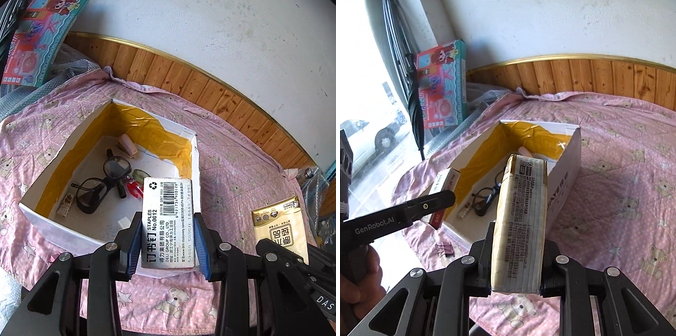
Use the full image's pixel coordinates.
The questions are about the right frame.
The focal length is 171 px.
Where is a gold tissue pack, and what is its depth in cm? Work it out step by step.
Location: (520, 226)
Edge pixels: (495, 223), (545, 227)
Size in pixels = √((545 - 495)² + (227 - 223)²) = 50 px
True size ≈ 2.4 cm
Depth = focal length · true size / size in pixels = 171 · 2.4 / 50 = 8.2 cm
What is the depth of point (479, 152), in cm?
39.5
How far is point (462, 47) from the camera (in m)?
0.614
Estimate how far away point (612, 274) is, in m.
0.061
